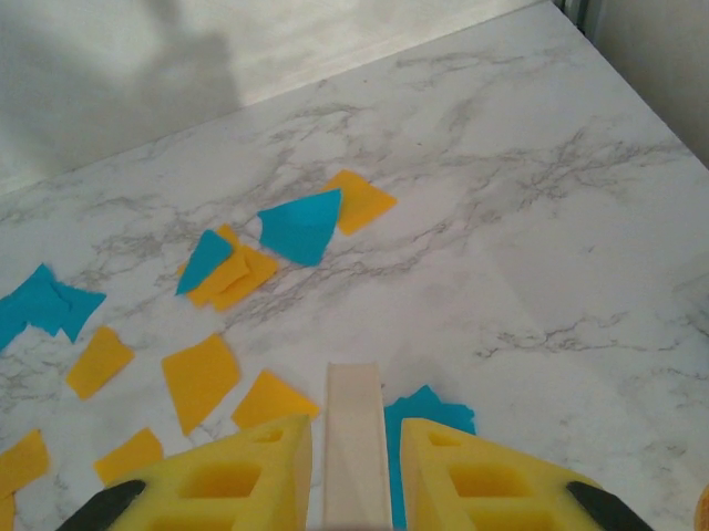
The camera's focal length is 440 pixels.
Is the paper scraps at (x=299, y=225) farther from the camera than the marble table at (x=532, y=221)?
Yes
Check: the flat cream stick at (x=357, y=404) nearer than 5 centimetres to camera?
No
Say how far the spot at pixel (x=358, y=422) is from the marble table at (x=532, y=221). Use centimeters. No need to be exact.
Approximately 28 centimetres
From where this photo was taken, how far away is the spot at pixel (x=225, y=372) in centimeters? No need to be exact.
Approximately 32 centimetres
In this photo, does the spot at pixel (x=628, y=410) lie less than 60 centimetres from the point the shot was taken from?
Yes
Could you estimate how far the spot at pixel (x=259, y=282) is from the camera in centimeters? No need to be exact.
Approximately 35 centimetres
